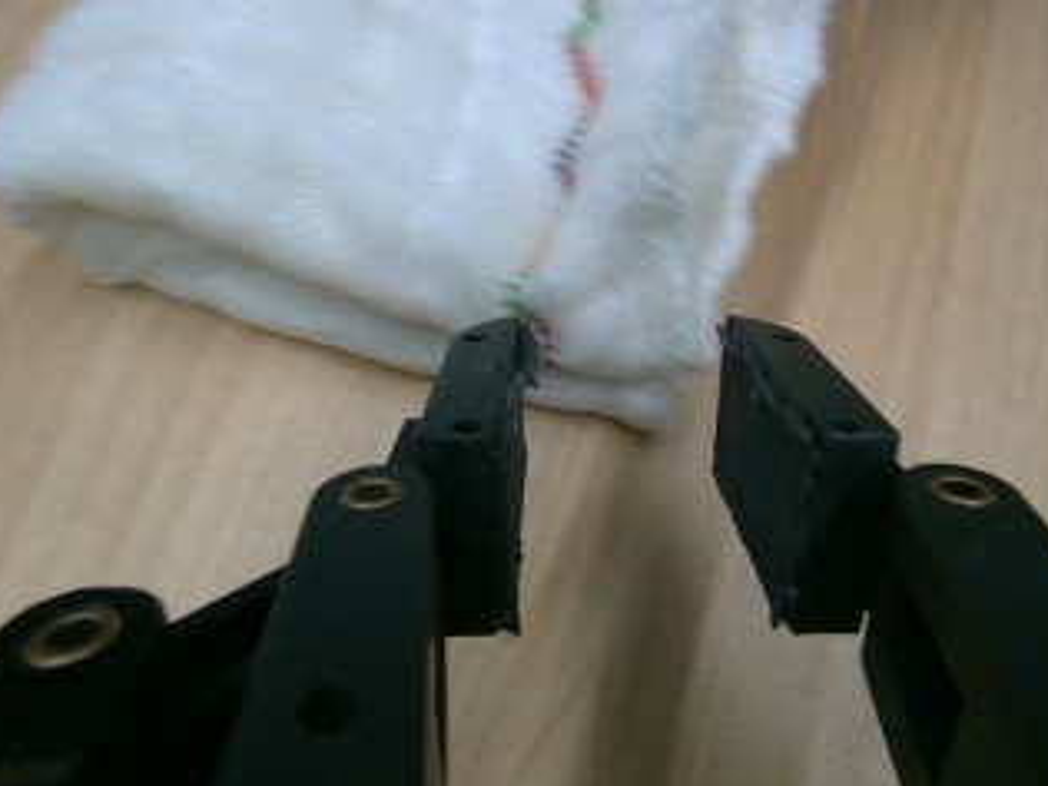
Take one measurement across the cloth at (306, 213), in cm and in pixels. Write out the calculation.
True size ≈ 12.5 cm
Opposite edges: (8, 213), (747, 213)
Size in the image = 747 - 8 = 739 px
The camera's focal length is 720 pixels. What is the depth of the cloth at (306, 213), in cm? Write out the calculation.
Distance = focal length * true size / size in the image = 720 * 12.5 / 739 = 12.2 cm
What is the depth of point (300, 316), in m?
0.135
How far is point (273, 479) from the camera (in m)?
0.129
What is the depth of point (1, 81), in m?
0.174
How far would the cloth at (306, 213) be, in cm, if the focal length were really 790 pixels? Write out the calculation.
Distance = focal length * true size / size in the image = 790 * 12.5 / 739 = 13.4 cm
